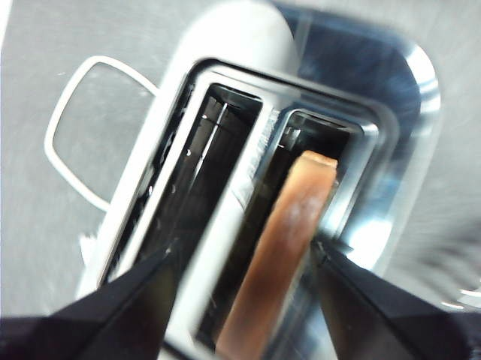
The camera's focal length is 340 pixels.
> How far ahead of the fingertips, along the gripper's axis, is the bread at [290, 247] (mm)? Return JSON.
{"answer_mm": 21}
> Left or right of the gripper: the bread at [290, 247]? Return JSON.
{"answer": "right"}
